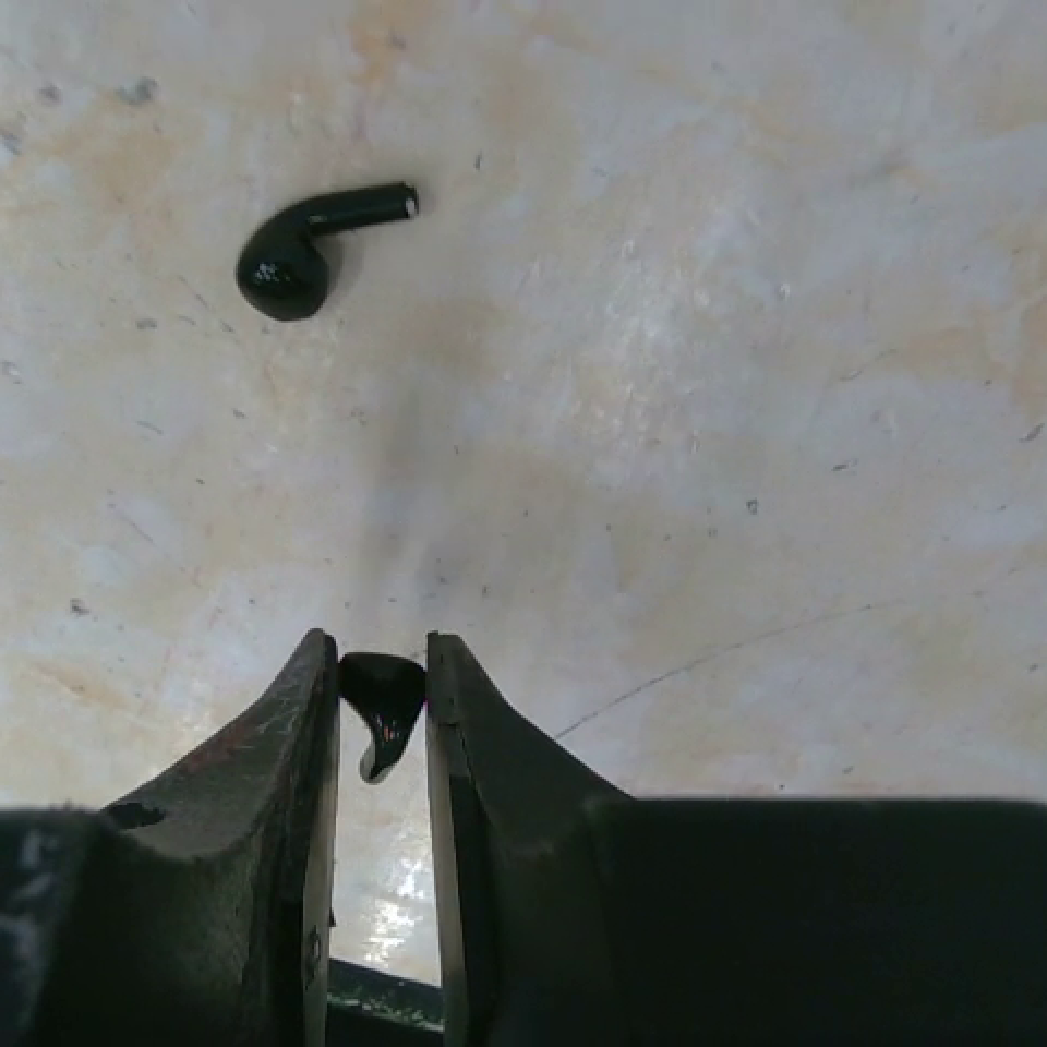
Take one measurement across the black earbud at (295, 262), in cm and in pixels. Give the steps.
Real size ≈ 2.8 cm
Edges: (252, 305), (374, 186)
Size in pixels = √((374 − 252)² + (305 − 186)²) = 170 px
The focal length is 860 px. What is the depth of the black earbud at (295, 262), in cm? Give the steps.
Distance from the camera = focal length × real size ÷ size in pixels = 860 × 2.8 ÷ 170 = 14.2 cm
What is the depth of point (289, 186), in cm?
14.2
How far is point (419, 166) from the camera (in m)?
0.140
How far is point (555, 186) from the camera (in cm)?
14.0
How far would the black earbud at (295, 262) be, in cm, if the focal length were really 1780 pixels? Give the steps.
Distance from the camera = focal length × real size ÷ size in pixels = 1780 × 2.8 ÷ 170 = 29.3 cm
